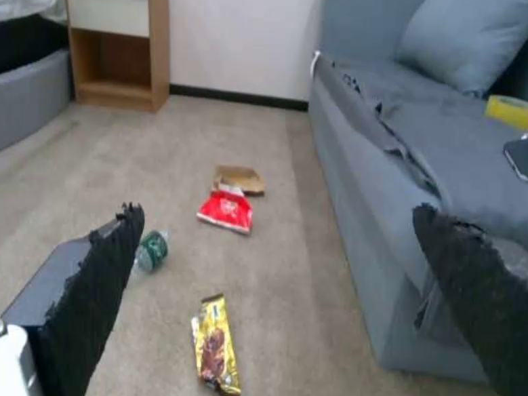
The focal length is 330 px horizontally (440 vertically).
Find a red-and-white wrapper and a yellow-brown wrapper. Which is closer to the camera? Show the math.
Red-and-white wrapper: pixel (226, 208), depth ≈ 99.1 cm
Yellow-brown wrapper: pixel (211, 328), depth ≈ 68.1 cm
Compare the depths: 68.1 < 99.1
Closer to the camera: yellow-brown wrapper
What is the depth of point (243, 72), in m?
1.91
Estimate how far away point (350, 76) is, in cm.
111.6
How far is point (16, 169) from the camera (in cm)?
110.8
